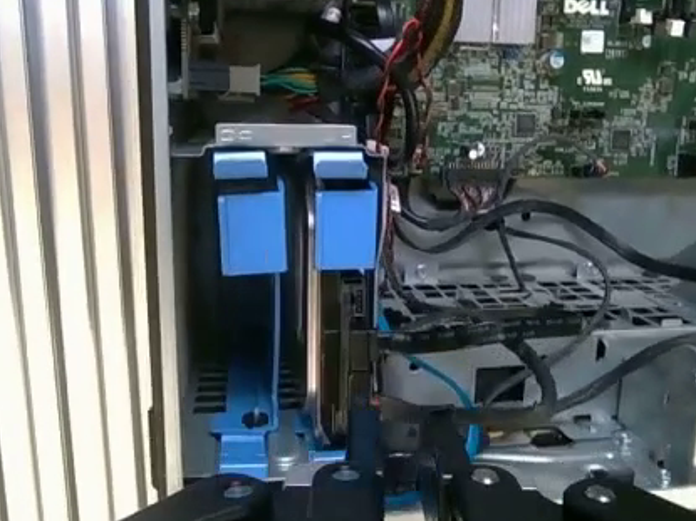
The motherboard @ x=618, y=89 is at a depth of 358 mm.
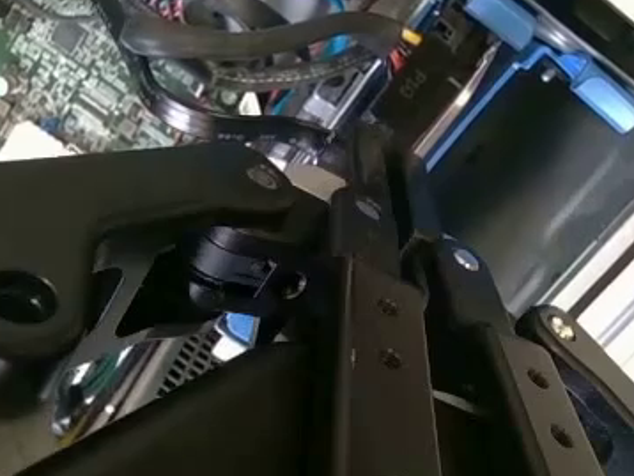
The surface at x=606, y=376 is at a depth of 105 mm.
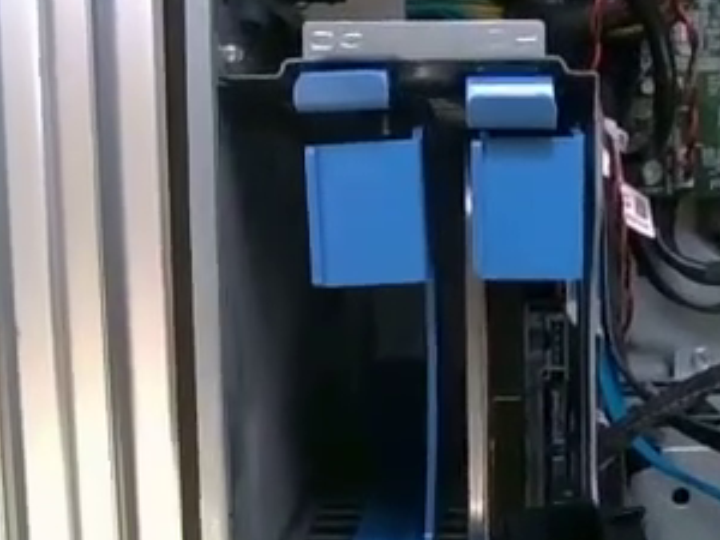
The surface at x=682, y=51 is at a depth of 293 mm.
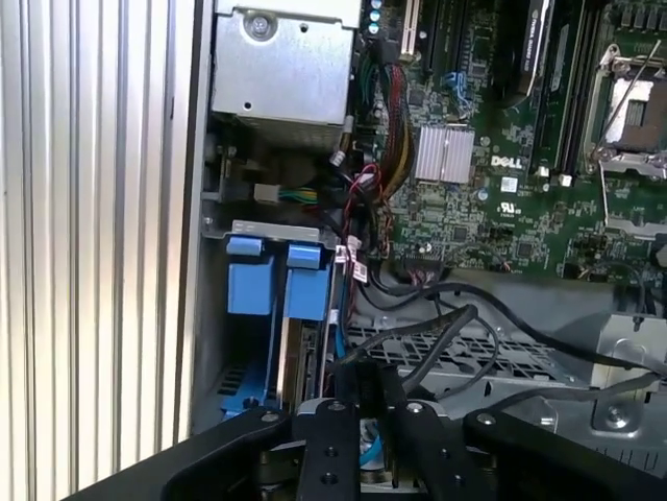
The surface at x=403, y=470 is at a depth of 92 mm.
